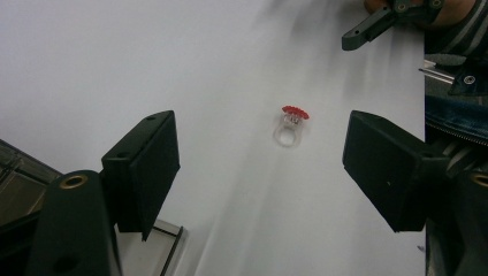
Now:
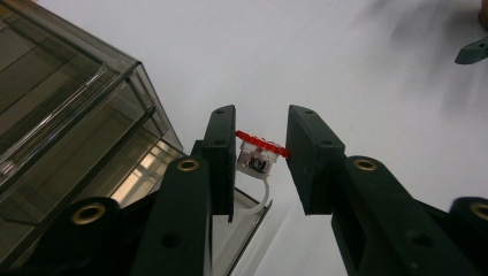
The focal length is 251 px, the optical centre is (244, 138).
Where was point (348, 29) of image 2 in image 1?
[250, 31]
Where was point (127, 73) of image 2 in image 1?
moved
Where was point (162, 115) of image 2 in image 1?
[36, 165]
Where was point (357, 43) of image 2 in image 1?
[260, 43]
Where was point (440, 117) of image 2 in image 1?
[343, 103]
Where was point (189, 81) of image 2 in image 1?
[89, 113]
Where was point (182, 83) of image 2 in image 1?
[82, 116]
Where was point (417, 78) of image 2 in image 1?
[319, 69]
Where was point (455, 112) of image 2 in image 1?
[355, 95]
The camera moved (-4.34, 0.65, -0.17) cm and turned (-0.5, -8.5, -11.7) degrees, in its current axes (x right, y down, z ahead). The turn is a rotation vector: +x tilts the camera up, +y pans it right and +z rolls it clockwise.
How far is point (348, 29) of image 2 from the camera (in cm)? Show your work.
Match in image 1: (250, 31)
Lens distortion: small
Corrected for the turn = (250, 31) rotated by (0.5, 8.5, 11.7) degrees = (310, 33)
Disparity in x = 310 − 348 = -38 px
Pixels from centre = 310 − 244 = 66 px
Depth = (focal length × move right − pixels from centre × move ahead) / disparity = (251 × (-4.34) − 66 × (-0.17)) / (-38) = (-1089.34 − (-11.22)) / (-38) = -1078.12 / (-38) = 28.4 cm
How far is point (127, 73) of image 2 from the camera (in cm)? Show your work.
Match in image 1: it moved, so can't triangulate
Estimated depth ≈ 11.0 cm
